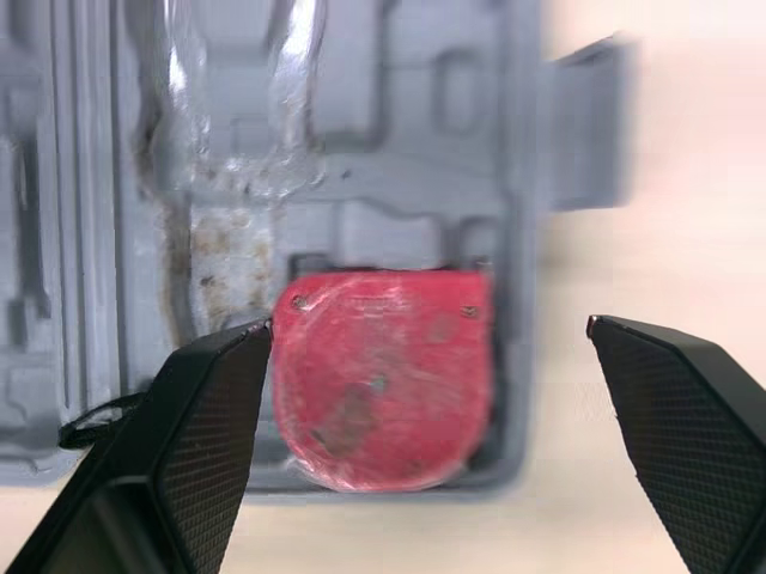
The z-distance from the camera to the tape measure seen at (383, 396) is 130 millimetres.
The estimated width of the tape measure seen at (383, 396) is 60 millimetres.
